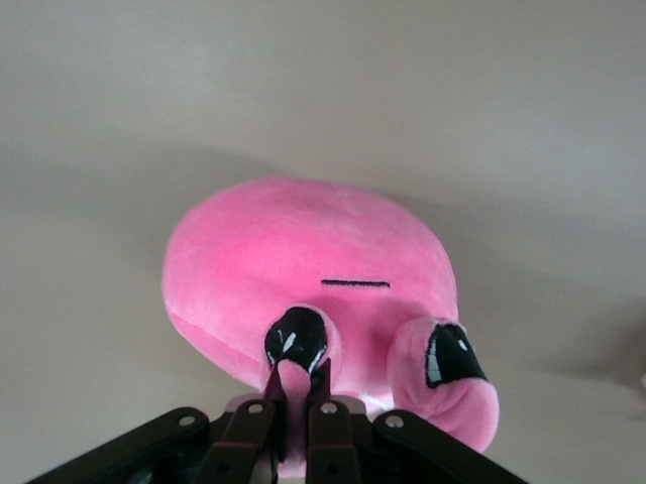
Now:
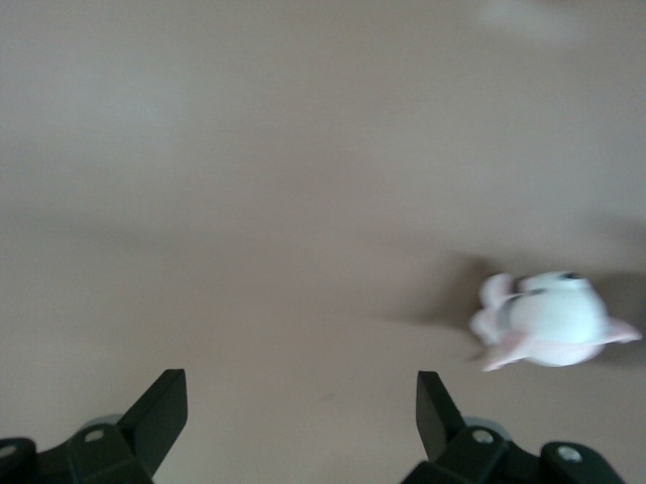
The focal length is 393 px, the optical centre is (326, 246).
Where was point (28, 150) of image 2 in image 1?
[139, 152]
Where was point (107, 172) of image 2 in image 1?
[232, 183]
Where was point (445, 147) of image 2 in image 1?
out of view
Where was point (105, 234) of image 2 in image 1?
hidden
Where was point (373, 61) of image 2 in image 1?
[592, 49]
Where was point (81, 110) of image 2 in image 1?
[205, 103]
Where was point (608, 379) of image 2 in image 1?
out of view
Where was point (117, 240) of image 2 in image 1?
hidden
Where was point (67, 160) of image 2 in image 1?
[184, 166]
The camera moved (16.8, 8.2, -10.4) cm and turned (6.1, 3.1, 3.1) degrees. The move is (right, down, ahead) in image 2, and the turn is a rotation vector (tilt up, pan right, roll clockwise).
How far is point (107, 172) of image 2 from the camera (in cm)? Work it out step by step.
In image 1: (232, 183)
Lens distortion: small
Corrected for the turn = (232, 183) rotated by (-6.1, -3.1, -3.1) degrees = (208, 230)
Shift in x = 208 - 107 = 101 px
Pixels from centre = 208 - 326 = -118 px
Depth = (focal length · move right - pixels from centre · move ahead) / shift = (393 · 16.8 - (-118) · (-10.4)) / 101 = (6602.4 - 1227.2) / 101 = 5375.2 / 101 = 53.2 cm
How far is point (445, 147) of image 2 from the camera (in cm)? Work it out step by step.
In image 1: out of view, so can't triangulate
Depth by eye ≈ 54.9 cm
